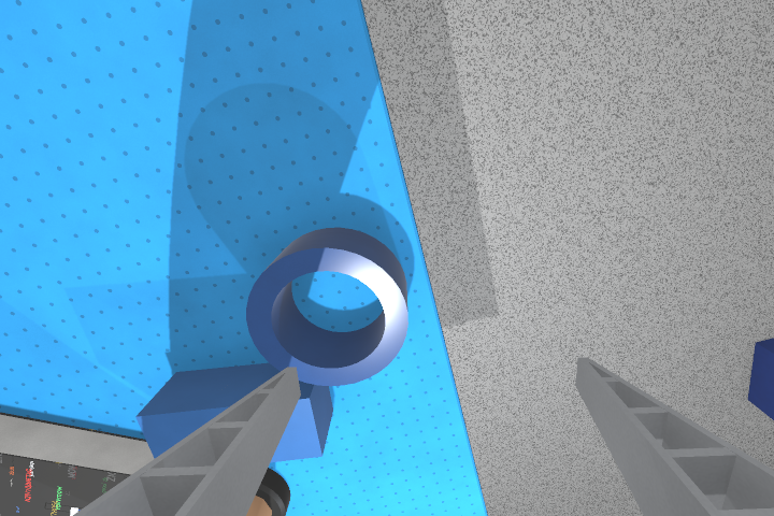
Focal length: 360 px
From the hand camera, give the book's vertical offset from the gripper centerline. Down 16.2 centimetres
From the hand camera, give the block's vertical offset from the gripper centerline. Down 10.3 centimetres
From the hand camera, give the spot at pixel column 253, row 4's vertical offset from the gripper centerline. Up 15.9 centimetres
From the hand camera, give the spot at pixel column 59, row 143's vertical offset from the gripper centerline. Up 7.8 centimetres
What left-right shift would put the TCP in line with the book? Left 30.1 centimetres
